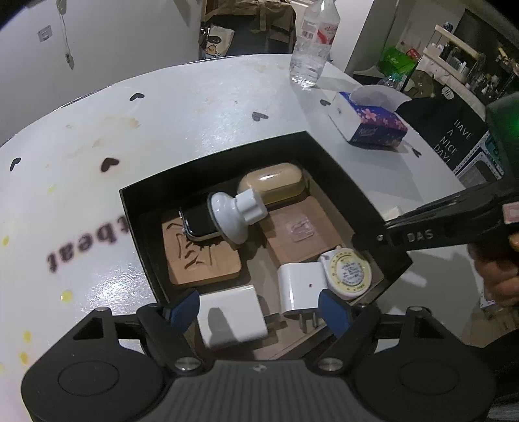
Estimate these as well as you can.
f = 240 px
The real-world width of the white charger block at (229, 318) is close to five centimetres.
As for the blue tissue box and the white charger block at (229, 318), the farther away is the blue tissue box.
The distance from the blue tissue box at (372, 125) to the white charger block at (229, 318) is thirty-three centimetres.
